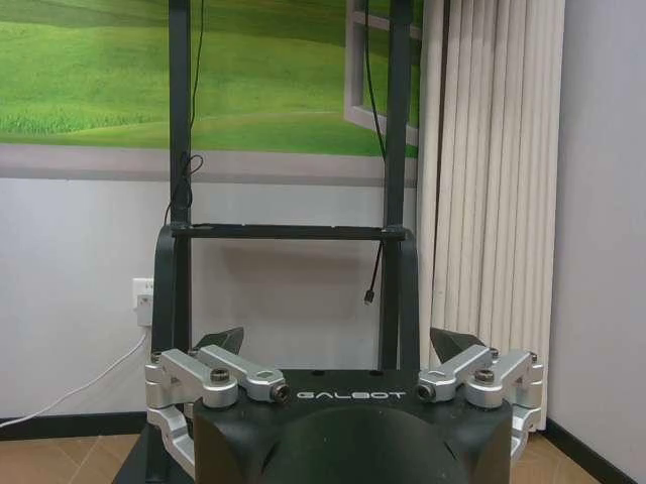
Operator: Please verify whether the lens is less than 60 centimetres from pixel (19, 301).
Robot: No.
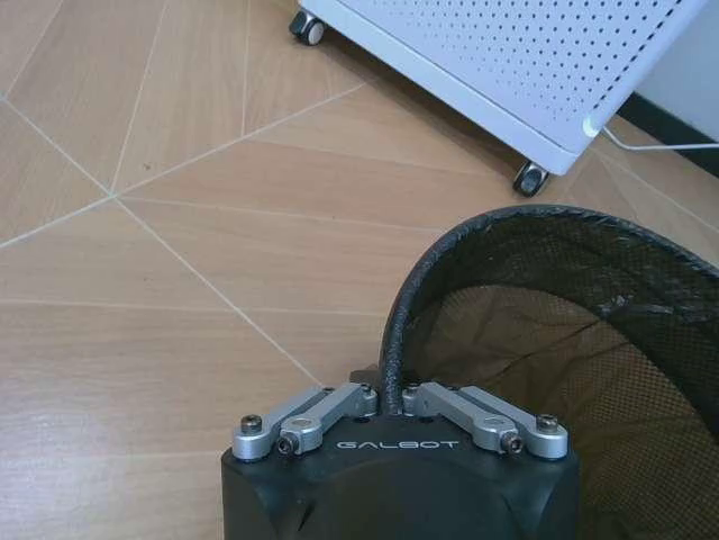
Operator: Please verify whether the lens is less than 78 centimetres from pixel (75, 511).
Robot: Yes.
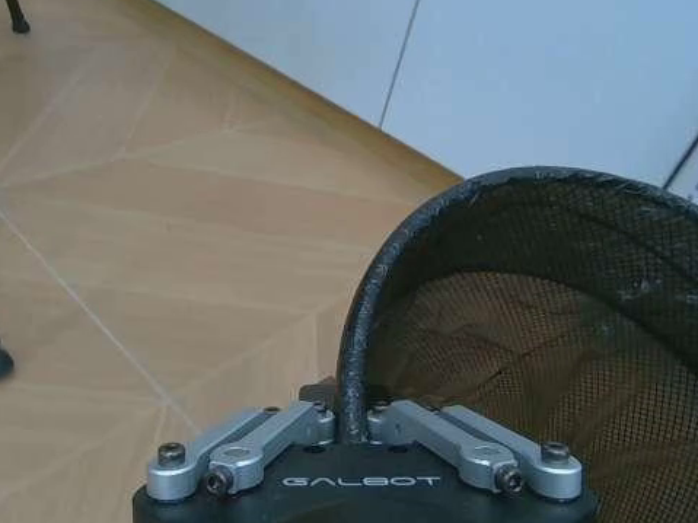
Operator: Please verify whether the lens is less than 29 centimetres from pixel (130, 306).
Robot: No.
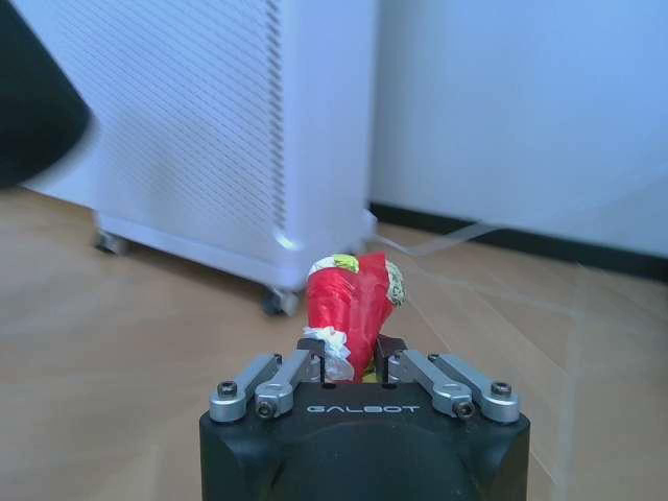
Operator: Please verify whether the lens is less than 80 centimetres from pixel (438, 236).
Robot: No.
